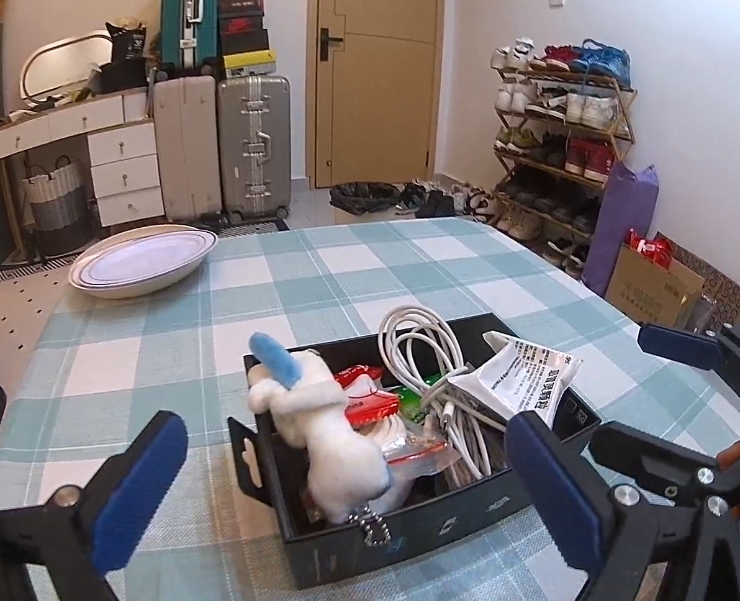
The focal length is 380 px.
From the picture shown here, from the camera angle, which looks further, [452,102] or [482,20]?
[452,102]

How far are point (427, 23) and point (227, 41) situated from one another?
1.384 metres

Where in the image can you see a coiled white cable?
(428, 350)

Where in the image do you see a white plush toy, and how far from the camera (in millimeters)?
[334,437], 158 millimeters

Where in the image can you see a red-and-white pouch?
(372, 403)

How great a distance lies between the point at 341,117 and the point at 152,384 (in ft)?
7.548

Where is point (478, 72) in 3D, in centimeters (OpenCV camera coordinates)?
(70.0, -142.7, 202.1)

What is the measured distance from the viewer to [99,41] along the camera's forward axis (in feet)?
4.273

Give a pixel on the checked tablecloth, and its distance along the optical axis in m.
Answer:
(325, 275), 0.463 m

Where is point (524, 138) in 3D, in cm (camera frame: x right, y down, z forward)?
(74.2, -76.8, 159.4)

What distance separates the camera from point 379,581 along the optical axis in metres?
0.166

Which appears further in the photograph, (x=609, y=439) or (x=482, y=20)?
(x=482, y=20)

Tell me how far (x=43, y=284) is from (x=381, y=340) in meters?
1.757

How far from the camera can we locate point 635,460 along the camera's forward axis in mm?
103

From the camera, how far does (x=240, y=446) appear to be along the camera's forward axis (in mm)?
174

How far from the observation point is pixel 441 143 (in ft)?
8.344

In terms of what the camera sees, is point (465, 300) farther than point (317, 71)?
No

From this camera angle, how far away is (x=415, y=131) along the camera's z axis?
97.01 inches

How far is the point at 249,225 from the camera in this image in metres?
1.808

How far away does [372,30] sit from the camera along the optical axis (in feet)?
6.462

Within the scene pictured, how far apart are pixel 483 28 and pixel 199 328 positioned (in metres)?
2.423
